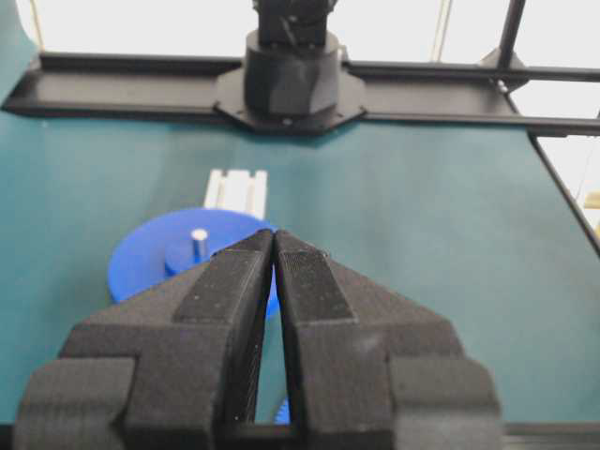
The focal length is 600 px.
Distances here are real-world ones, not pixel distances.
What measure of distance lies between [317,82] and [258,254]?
686 mm

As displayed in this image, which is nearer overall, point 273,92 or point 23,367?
point 23,367

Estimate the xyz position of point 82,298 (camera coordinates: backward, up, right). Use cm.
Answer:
(-55.4, -7.2, -19.2)

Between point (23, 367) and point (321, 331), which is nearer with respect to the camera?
point (321, 331)

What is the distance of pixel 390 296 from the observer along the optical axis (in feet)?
0.355

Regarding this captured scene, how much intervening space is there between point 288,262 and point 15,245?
22.26 inches

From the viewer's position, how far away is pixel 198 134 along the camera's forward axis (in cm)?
84.2

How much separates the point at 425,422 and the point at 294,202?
0.615m

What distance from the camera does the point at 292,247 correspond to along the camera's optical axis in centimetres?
14.4

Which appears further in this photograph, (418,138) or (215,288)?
(418,138)

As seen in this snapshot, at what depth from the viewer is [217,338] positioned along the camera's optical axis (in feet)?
0.294

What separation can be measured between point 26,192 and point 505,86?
2.437ft

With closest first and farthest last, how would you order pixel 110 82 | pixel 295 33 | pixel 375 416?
pixel 375 416
pixel 295 33
pixel 110 82

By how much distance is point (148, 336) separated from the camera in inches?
3.52

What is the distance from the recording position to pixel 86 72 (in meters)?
0.980

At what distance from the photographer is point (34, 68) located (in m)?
0.988

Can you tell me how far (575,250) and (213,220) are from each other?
0.371 metres

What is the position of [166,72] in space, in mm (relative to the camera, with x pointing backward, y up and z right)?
(-978, 243, -203)

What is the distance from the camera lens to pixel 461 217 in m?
0.666

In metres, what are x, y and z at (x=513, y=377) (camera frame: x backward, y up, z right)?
(-0.472, -0.124, 0.177)

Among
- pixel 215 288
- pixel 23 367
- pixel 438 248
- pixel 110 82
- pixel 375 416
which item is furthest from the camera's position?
pixel 110 82

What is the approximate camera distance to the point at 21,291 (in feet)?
1.838

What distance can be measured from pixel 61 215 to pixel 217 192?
175 millimetres
